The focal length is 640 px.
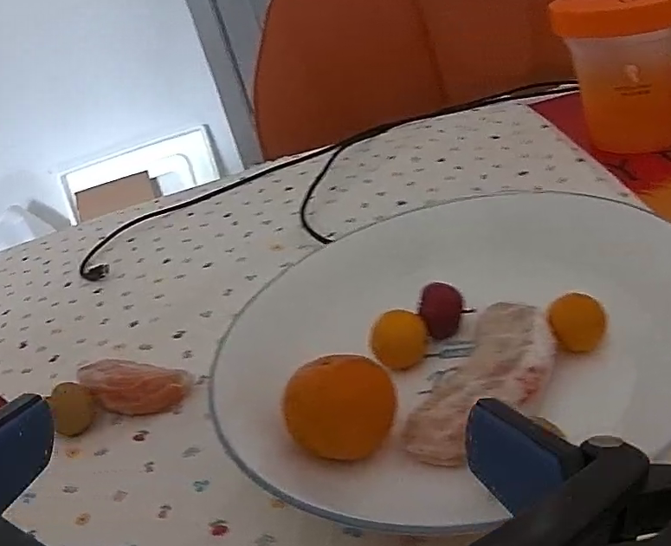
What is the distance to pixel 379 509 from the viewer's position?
20.2 centimetres

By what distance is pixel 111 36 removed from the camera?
165.3 centimetres

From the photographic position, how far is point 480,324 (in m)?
0.274

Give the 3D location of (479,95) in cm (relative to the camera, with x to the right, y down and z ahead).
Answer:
(18.7, -22.3, 79.3)

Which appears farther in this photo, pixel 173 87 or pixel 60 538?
pixel 173 87

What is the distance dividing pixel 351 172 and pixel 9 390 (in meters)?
0.316

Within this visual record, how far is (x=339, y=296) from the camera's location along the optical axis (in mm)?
312

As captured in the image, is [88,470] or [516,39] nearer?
[88,470]

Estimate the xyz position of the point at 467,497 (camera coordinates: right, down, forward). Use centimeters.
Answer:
(4.5, 7.4, 20.2)

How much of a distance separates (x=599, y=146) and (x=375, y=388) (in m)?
0.313

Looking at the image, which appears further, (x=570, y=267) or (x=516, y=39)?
(x=516, y=39)

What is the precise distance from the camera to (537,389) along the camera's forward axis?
0.224 meters

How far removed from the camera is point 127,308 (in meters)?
0.419

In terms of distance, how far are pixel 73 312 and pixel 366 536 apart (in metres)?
0.306

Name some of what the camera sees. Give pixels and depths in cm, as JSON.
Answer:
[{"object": "red fruit", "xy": [440, 307], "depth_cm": 28.3}, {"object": "white plate", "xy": [663, 281], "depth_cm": 24.5}, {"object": "peeled pale segment", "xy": [480, 376], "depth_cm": 23.7}, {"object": "orange-lidded cup", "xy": [623, 65], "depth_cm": 39.3}]

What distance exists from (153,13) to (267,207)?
138.1 centimetres

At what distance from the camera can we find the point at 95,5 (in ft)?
5.268

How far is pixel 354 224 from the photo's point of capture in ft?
1.446
